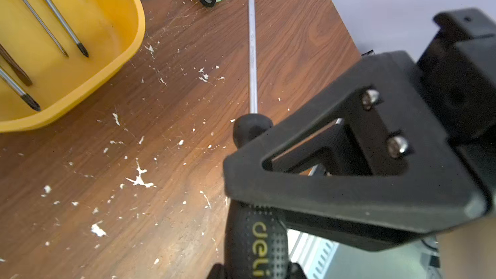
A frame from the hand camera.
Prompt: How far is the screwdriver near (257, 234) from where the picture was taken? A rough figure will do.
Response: 82 mm

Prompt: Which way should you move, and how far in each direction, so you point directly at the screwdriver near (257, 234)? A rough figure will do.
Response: right by 1 mm, up by 22 mm

